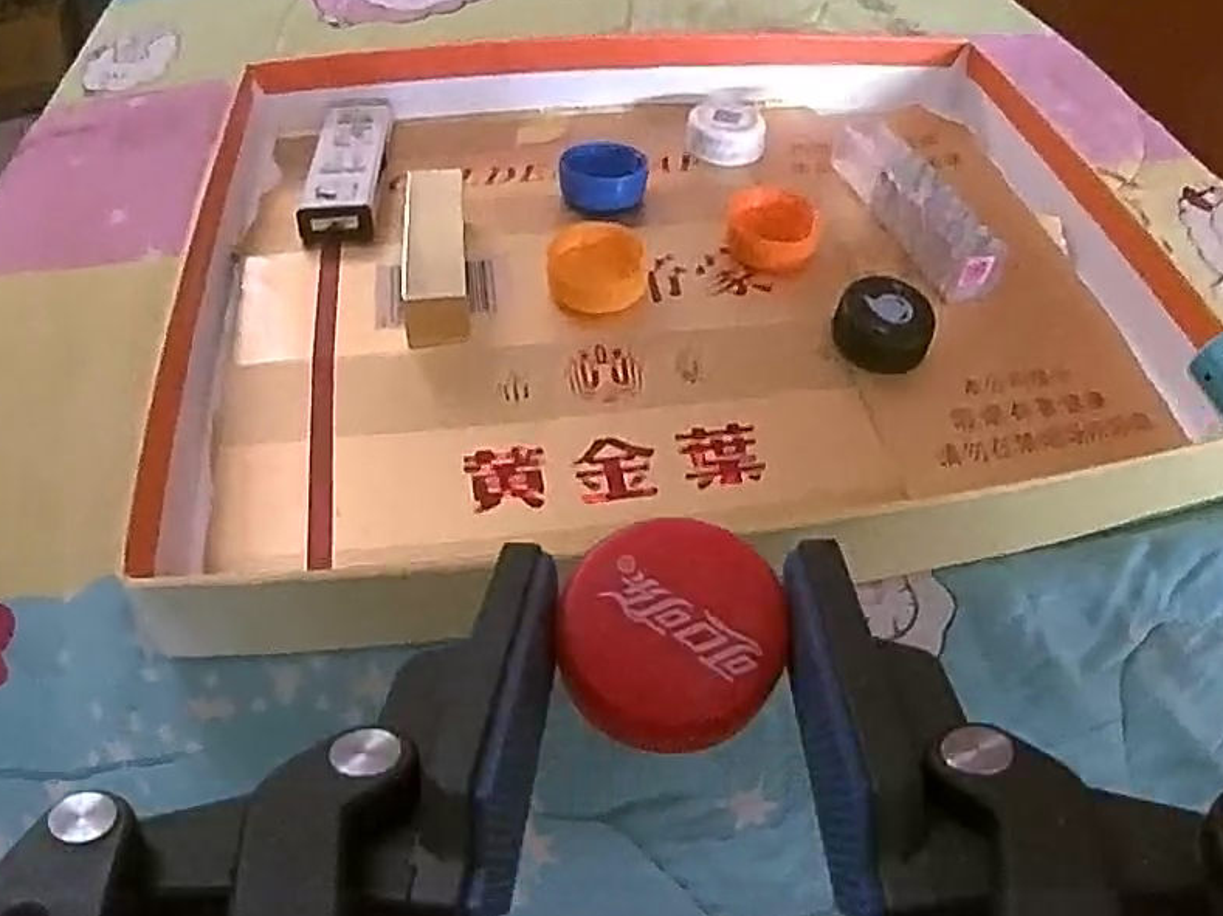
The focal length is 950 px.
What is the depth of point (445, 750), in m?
0.08
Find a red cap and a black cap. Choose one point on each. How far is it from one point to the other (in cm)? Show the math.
Red cap: pixel (670, 622), depth ≈ 11.0 cm
Black cap: pixel (885, 321), depth ≈ 27.1 cm
Offset across the image ≈ 7.1 cm
Depth offset = 27.1 − 11.0 = 16.1 cm
Total distance = √(offset across the image² + depth offset²) = √(7.1² + 16.1²) = 17.6 cm
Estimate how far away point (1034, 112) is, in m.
0.35
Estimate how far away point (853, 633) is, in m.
0.10
